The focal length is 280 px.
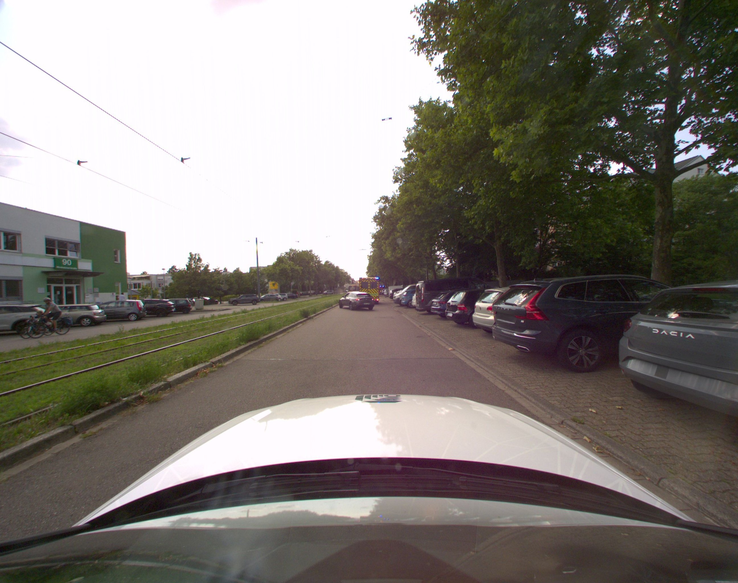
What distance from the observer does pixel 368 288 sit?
29.9m

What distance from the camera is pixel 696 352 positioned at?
8.78 feet

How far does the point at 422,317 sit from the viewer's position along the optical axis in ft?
48.7

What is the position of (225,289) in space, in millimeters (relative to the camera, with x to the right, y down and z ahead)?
(-25429, -104, 47401)

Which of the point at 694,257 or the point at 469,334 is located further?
the point at 694,257

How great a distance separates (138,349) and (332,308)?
54.3 feet

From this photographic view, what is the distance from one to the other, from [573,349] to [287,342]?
23.0 ft

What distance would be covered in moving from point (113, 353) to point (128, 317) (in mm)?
16784

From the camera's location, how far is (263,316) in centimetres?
1695

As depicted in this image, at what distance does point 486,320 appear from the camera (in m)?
7.95

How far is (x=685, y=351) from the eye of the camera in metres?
2.77

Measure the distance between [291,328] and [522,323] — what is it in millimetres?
8836

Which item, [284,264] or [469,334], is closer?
[469,334]

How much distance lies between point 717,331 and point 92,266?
42461mm

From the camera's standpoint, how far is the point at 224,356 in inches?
242

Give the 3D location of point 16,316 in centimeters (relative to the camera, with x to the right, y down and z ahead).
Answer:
(-1832, 136, 1414)

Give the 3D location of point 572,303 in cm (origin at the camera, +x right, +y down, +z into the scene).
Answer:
(350, 23, 486)

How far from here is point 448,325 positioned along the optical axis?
37.4 feet

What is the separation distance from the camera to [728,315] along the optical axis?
253 cm

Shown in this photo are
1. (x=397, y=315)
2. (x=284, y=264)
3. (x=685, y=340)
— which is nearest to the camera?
(x=685, y=340)

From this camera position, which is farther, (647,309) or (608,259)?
(608,259)

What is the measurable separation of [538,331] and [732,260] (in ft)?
54.2

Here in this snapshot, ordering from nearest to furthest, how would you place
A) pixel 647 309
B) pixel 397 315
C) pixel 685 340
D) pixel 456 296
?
pixel 685 340 < pixel 647 309 < pixel 456 296 < pixel 397 315
